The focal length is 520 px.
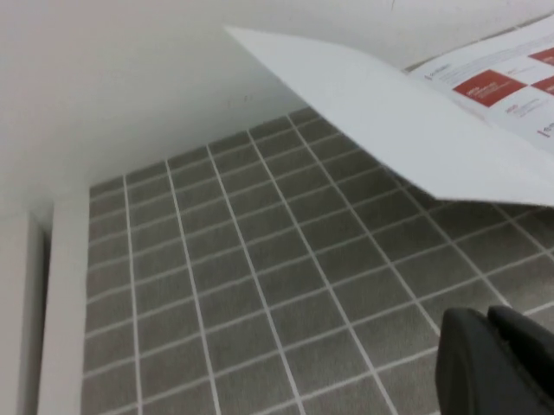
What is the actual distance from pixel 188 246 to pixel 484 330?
40.3cm

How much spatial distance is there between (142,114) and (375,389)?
0.357 metres

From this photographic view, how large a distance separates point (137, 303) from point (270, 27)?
0.289 m

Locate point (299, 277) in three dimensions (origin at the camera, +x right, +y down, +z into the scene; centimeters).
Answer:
(2.1, 5.1, 41.8)

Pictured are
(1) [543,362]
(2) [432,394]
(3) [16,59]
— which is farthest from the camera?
(3) [16,59]

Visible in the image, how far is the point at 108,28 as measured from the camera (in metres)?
0.479

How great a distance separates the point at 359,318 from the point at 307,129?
269mm

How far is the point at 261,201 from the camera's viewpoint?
506mm

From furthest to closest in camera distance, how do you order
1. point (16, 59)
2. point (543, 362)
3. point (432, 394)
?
point (16, 59)
point (432, 394)
point (543, 362)

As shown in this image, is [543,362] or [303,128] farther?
[303,128]

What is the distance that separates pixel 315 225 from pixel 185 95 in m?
0.198

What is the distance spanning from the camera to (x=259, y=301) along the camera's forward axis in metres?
0.411

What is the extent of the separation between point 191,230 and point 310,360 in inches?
7.66

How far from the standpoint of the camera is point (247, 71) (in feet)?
1.763

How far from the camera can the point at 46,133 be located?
52.3cm

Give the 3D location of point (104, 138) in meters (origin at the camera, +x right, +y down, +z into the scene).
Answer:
(-0.175, -0.079, 0.543)

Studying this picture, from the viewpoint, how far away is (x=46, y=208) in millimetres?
577

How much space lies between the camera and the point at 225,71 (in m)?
0.532

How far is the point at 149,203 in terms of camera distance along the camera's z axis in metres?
0.552

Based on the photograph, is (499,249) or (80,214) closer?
(499,249)

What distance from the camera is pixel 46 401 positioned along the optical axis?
392mm

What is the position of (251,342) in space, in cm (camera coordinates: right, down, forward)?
(-1.6, 9.4, 38.3)

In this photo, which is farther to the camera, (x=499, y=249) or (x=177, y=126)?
(x=177, y=126)
